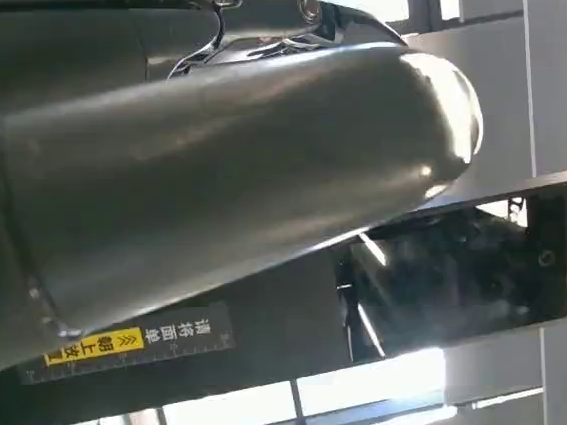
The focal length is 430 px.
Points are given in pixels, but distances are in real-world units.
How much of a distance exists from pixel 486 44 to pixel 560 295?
1.701 m

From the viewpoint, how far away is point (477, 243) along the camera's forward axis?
39.0 centimetres

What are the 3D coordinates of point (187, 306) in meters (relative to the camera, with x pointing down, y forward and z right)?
(0.081, 0.370, -0.083)

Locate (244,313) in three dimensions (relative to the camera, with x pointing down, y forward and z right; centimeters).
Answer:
(8.8, 37.6, -3.4)

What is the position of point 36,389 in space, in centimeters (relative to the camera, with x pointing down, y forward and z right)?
(15.4, 37.0, -21.4)

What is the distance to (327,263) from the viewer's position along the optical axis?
1.243 ft

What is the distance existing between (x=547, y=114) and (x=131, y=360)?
1.969m

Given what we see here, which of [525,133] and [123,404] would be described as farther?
[525,133]

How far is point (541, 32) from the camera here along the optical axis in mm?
1733

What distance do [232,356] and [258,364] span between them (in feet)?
0.081

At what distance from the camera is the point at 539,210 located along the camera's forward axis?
1.276 feet

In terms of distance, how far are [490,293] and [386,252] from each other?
0.361ft

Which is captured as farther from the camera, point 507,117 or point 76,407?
point 507,117

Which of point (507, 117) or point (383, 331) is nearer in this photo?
point (383, 331)

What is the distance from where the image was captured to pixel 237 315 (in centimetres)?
37.5

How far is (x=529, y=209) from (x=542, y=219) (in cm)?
1.6

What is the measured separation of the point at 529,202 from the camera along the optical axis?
38.8 cm

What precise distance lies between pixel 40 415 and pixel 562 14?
2151mm

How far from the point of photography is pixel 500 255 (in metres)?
0.393

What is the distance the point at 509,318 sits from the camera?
15.81 inches

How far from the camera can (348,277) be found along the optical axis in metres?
0.383
